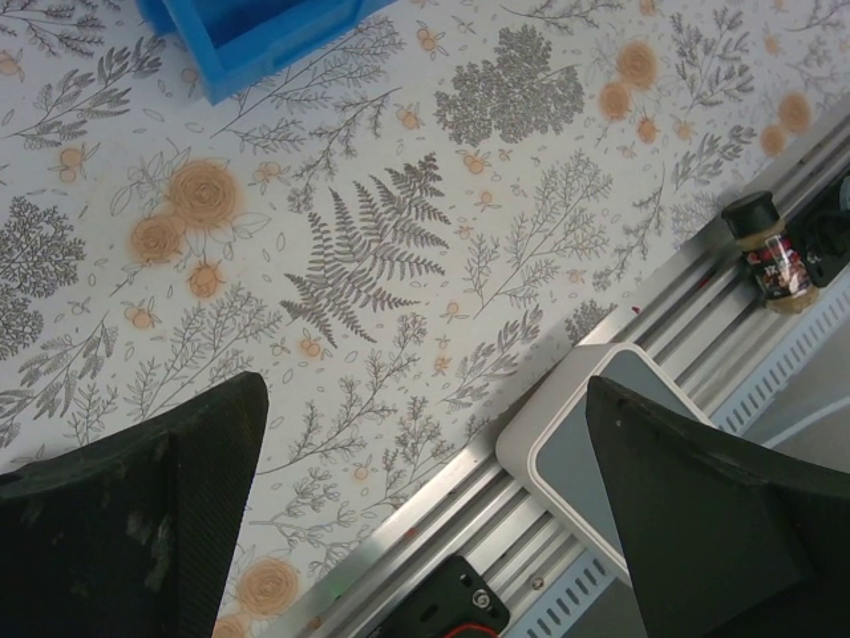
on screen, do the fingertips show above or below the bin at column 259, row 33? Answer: below
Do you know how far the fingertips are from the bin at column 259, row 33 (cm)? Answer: ~25.2 centimeters
